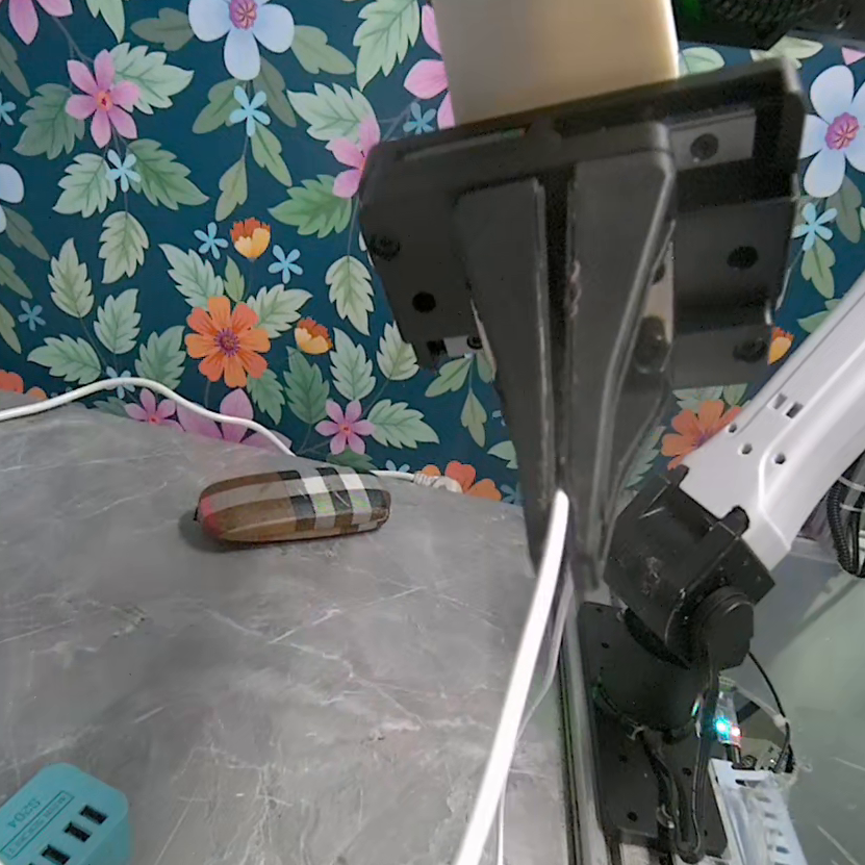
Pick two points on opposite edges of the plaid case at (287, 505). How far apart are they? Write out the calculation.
Actual span ≈ 16.2 cm
Endpoints: (194, 516), (389, 495)
Apparent span = √((389 - 194)² + (516 - 495)²) = 196 px
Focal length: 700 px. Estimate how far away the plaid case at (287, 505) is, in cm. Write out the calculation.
Depth = focal length × actual span / apparent span = 700 × 16.2 / 196 = 57.9 cm
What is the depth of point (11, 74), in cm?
62.6
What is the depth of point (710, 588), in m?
0.375
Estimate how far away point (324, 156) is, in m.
0.636
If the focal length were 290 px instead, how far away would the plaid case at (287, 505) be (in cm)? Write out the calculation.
Depth = focal length × actual span / apparent span = 290 × 16.2 / 196 = 24.0 cm
